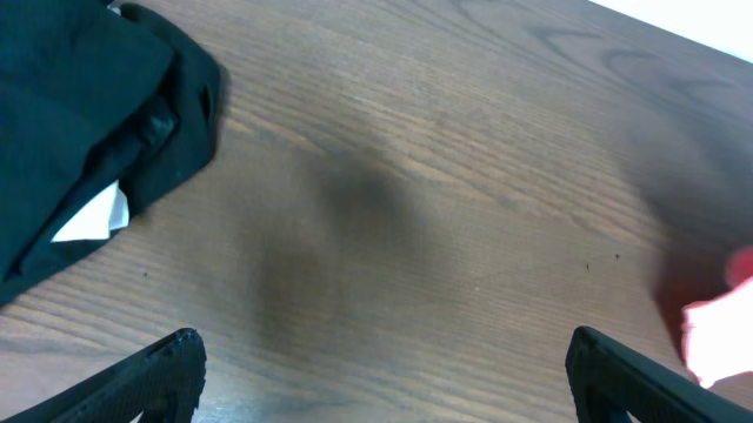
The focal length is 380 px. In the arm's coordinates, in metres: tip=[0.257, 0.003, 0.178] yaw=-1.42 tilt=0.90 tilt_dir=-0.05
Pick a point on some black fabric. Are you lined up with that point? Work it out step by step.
Black fabric: pixel (111, 78)
Going straight down, the gripper lands at: (309, 367)
Offset right in the image ≈ -0.132 m
Offset up in the image ≈ 0.147 m
Image right, in the arm's axes = (cos(yaw), sin(yaw)) = (cos(-1.42), sin(-1.42)) = (0.150, -0.989)
Image up, in the arm's axes = (-sin(yaw), cos(yaw)) = (0.989, 0.150)
Move = offset right · image right + offset up · image up = -0.132 · (0.150, -0.989) + 0.147 · (0.989, 0.150) = (0.126, 0.153) m
New position = tip + move = (0.257, 0.003) + (0.126, 0.153) = (0.383, 0.156) m
Distance to move = √(0.126² + 0.153²) = 0.198 m
Lined up (within 0.02 m)? 0.198 ≥ 0.02, so no
